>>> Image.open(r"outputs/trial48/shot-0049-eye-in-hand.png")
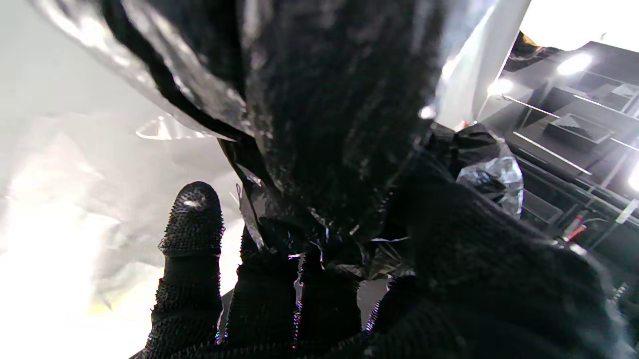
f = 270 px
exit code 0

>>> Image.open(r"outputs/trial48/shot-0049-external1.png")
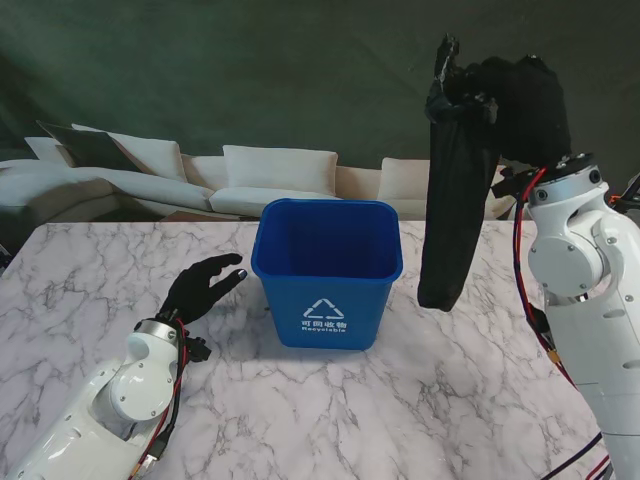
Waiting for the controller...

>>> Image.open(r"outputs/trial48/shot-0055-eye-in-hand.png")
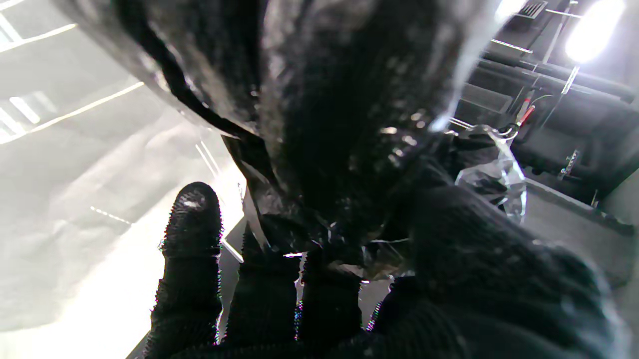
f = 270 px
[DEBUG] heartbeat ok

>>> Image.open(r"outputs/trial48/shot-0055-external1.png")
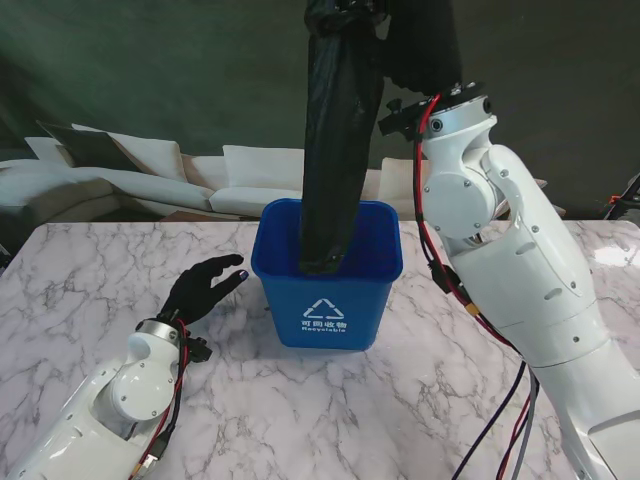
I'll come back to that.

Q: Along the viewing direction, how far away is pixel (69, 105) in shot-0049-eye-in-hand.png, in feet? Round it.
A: 1 foot.
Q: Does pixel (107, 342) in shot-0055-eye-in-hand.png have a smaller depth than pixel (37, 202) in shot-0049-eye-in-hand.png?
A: No.
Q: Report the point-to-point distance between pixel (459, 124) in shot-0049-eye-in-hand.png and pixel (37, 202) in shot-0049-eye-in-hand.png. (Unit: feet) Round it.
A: 5 feet.
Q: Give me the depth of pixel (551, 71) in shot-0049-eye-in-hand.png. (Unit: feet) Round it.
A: 14 feet.
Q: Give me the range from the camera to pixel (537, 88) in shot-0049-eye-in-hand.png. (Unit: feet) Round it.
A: 14 feet.
